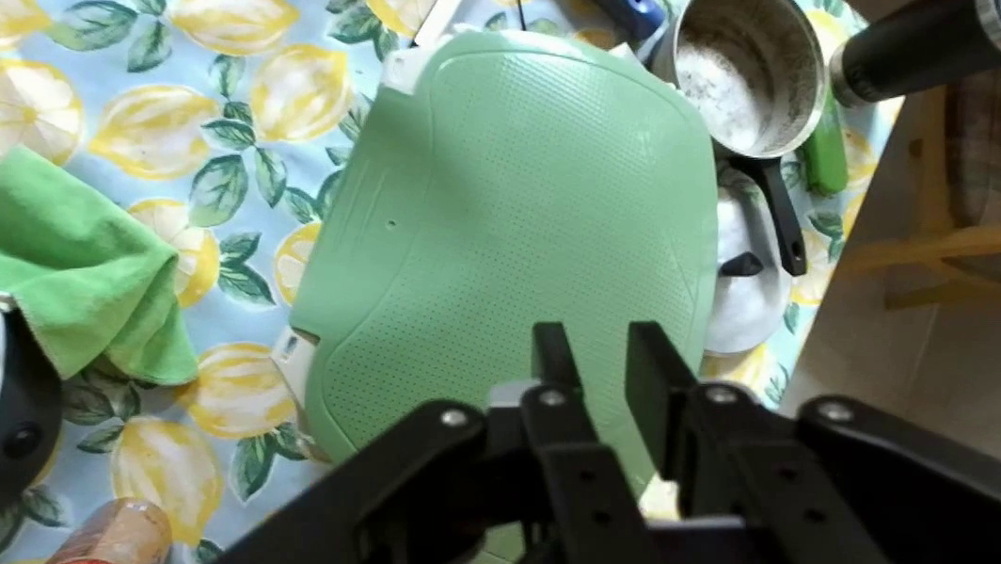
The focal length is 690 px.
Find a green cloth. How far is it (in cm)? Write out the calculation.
Pixel: (58, 250)
Edges: (38, 342), (134, 220)
Size in pixels = sqrt((134 - 38)^2 + (342 - 220)^2) = 155 px
Actual size: about 9.5 cm
Depth = focal length * actual size / size in pixels = 690 * 9.5 / 155 = 42.3 cm
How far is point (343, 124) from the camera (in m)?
0.53
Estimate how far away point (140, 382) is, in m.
0.47
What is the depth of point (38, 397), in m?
0.43
